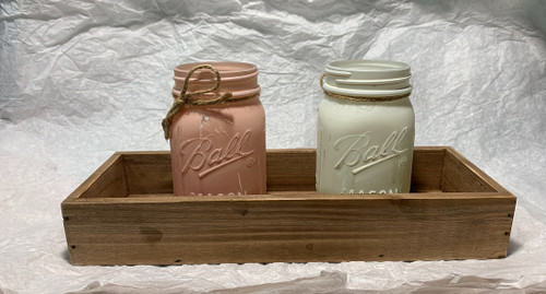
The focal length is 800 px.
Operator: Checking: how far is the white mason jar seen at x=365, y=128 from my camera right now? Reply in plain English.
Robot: 63.2 centimetres or so.
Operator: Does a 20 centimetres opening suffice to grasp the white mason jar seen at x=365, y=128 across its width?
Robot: Yes.
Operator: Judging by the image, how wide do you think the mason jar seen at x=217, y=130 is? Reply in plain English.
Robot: Around 8.0 centimetres across.
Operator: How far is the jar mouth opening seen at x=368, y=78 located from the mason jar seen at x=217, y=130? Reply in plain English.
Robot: ~12.6 centimetres
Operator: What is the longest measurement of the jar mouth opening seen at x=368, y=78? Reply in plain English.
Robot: It's 6.7 centimetres long.
